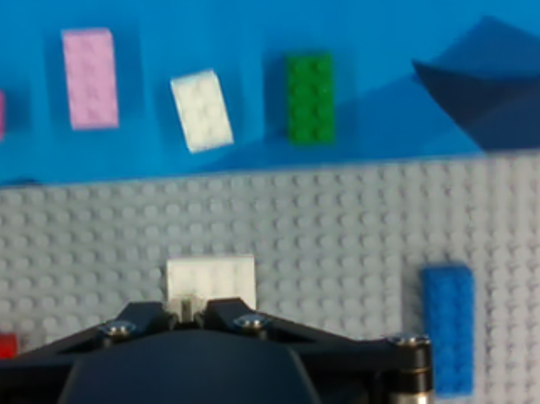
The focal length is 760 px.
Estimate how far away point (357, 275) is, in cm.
28.7
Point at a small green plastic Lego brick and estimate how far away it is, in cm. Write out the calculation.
Pixel: (312, 106)
Edges: (311, 54), (311, 143)
Span in the image = 143 − 54 = 89 px
Real span ≈ 3.2 cm
Distance from the camera = focal length × real span ÷ span in the image = 760 × 3.2 ÷ 89 = 27.3 cm
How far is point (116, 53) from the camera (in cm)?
26.8
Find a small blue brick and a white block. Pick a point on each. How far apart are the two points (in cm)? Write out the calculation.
Small blue brick: pixel (446, 278), depth ≈ 27.8 cm
White block: pixel (195, 90), depth ≈ 26.2 cm
Offset across the image ≈ 11.4 cm
Depth offset = 27.8 − 26.2 = 1.6 cm
Total distance = √(offset across the image² + depth offset²) = √(11.4² + 1.6²) = 11.5 cm
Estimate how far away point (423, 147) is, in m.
0.280
